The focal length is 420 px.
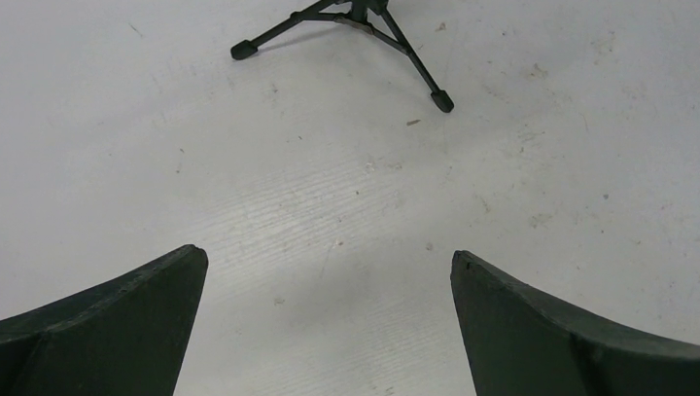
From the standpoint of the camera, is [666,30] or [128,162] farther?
[666,30]

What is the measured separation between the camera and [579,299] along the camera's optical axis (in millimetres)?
368

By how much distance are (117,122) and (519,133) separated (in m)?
0.354

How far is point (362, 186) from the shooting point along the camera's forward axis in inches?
14.44

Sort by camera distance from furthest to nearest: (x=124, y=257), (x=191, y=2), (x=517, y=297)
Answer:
1. (x=191, y=2)
2. (x=124, y=257)
3. (x=517, y=297)

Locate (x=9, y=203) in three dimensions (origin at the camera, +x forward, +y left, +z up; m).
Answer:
(0.347, 0.290, -0.005)

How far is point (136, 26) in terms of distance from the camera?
36.9 cm

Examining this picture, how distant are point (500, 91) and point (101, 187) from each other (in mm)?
359

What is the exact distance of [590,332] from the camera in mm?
76

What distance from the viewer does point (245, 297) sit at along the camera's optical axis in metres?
0.352

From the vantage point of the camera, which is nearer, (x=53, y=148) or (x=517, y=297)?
(x=517, y=297)

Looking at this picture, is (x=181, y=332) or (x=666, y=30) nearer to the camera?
(x=181, y=332)

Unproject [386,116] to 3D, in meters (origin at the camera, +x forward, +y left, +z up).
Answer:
(0.374, -0.032, 0.072)

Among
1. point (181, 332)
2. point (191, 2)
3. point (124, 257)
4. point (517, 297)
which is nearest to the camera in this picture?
point (517, 297)

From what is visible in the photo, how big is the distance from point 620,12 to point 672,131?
0.395 ft

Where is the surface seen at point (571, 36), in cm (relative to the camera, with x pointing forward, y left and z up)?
(39.2, -20.3, 14.8)

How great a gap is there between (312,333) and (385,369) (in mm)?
69

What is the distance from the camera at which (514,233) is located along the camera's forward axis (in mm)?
371

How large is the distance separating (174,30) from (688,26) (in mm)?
473

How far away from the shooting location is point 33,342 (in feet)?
0.218

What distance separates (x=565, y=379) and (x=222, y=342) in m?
0.323

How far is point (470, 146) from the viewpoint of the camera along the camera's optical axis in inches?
14.81

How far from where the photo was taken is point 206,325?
0.348 meters
